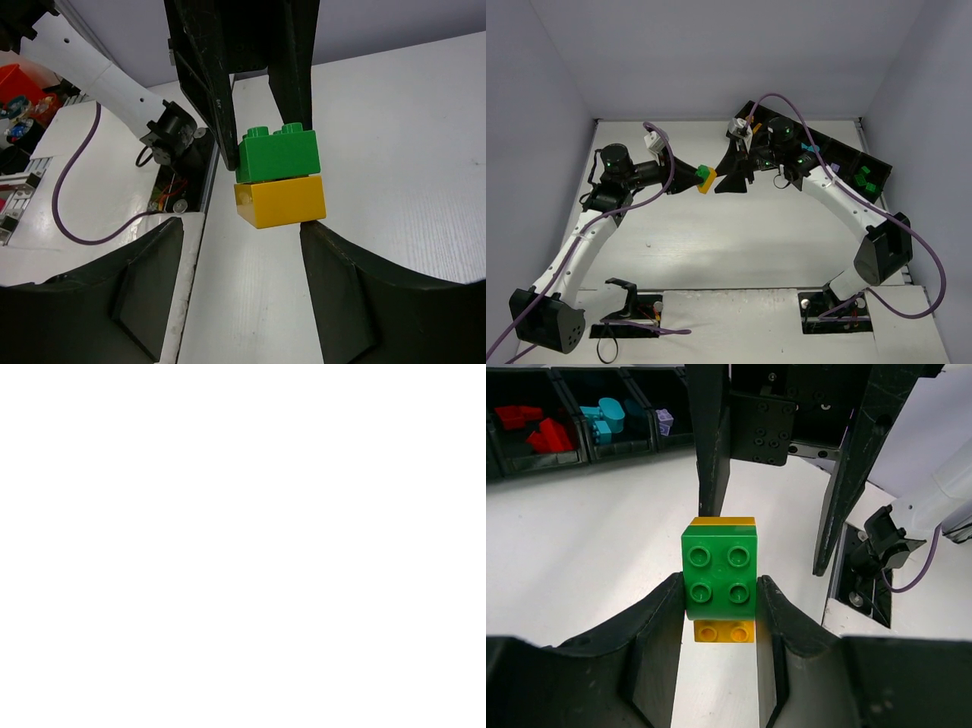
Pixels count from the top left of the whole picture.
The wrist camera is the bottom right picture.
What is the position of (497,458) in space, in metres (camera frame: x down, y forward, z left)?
(-0.120, 0.436, 0.316)

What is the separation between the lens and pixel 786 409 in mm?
182

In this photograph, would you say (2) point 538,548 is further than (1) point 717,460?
Yes

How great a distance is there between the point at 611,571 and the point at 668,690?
379mm

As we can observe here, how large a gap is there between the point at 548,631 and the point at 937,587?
722mm

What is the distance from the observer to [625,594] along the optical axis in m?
0.446

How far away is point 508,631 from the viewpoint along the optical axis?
373mm

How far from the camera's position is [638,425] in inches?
23.01

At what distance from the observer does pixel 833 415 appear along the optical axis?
0.613ft

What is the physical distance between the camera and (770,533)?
1.982ft

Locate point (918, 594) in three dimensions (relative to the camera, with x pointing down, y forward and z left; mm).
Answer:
(98, 646, -382)

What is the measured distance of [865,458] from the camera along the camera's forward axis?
153mm

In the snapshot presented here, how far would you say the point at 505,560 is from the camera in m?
0.416

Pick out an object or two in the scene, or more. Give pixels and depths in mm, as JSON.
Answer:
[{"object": "yellow plastic brick", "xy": [725, 631], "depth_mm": 161}, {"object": "square green plastic brick", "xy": [721, 572], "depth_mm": 133}, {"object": "long black plastic tray", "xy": [551, 463], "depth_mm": 480}]

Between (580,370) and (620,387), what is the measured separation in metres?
0.073

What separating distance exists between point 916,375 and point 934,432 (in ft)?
2.218

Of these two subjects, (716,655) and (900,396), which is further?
(716,655)

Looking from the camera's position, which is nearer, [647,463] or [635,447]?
[635,447]
